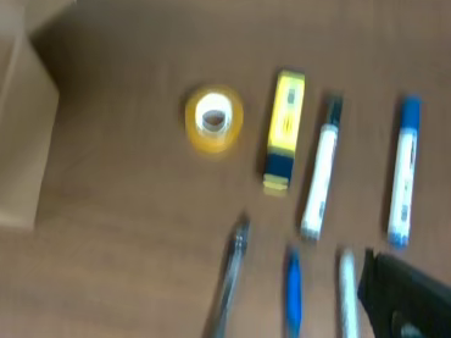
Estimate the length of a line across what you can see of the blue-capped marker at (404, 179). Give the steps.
Physical span ≈ 13.9 cm
Edge pixels: (397, 245), (413, 96)
Span in the image = √((413 − 397)² + (245 − 96)²) = 150 px
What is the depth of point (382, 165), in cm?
36.0
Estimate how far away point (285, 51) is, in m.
0.410
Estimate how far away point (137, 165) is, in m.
0.366
